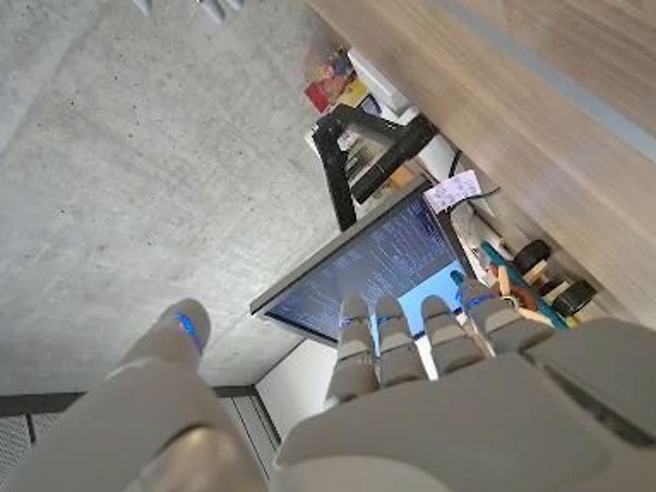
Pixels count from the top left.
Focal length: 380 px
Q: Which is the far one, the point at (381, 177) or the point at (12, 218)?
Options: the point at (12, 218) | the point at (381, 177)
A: the point at (12, 218)
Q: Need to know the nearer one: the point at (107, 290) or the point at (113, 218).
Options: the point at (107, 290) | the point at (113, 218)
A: the point at (113, 218)
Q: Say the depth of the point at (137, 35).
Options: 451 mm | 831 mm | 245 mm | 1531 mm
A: 831 mm
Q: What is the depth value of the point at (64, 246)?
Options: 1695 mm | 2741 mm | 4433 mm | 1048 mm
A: 1048 mm
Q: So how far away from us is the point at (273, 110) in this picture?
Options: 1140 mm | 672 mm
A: 1140 mm
